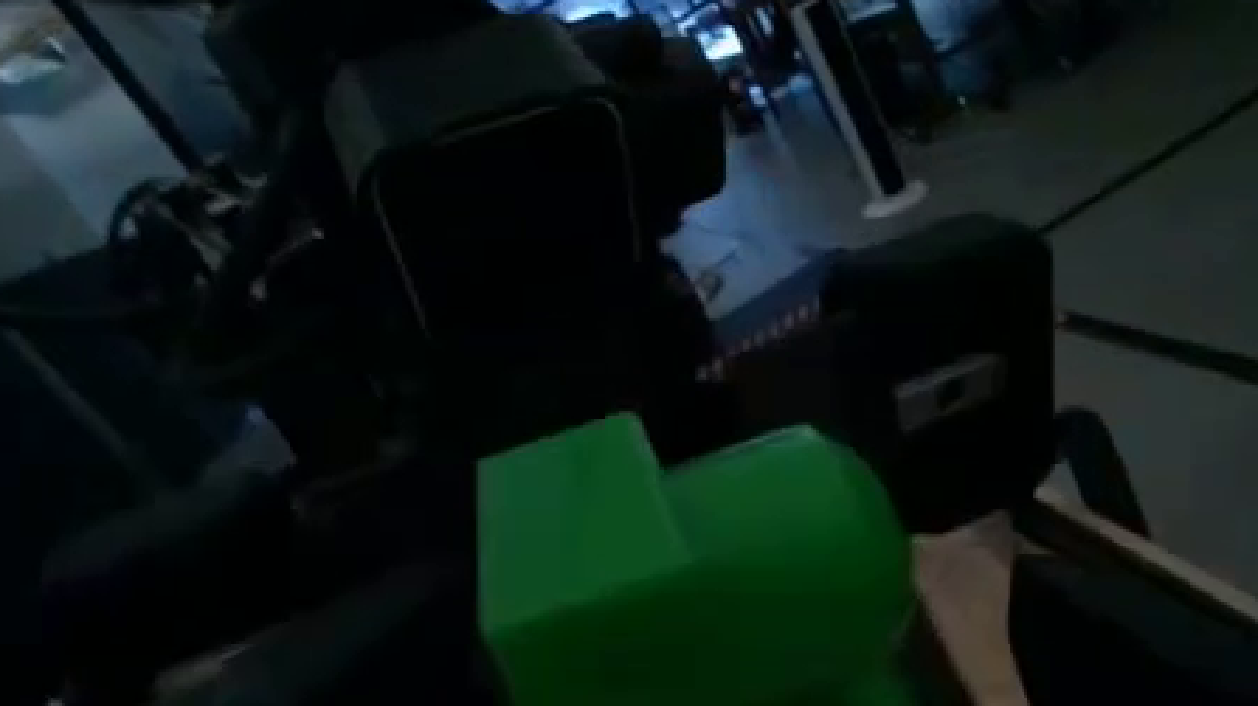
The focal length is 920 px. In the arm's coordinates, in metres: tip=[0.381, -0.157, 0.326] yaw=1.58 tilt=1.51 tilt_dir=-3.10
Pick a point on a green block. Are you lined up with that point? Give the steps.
Green block: at (696, 586)
Spot straight below the gripper: (747, 592)
Gap right in the picture: about 0.002 m
Gap up in the picture: about -0.024 m
Picture right, in the arm's axes = (cos(yaw), sin(yaw)) = (cos(1.58), sin(1.58)) = (-0.009, 1.000)
Picture up, in the arm's axes = (-sin(yaw), cos(yaw)) = (-1.000, -0.009)
Move = gap right * picture right + gap up * picture up = 0.002 * (-0.009, 1.000) + (-0.024) * (-1.000, -0.009) = (0.024, 0.002) m
Target = tip + move = (0.381, -0.157) + (0.024, 0.002) = (0.405, -0.155) m
Length of the move = sqrt(0.024^2 + 0.002^2) = 0.024 m
Lined up (within 0.02 m)? 0.024 >= 0.02, so no
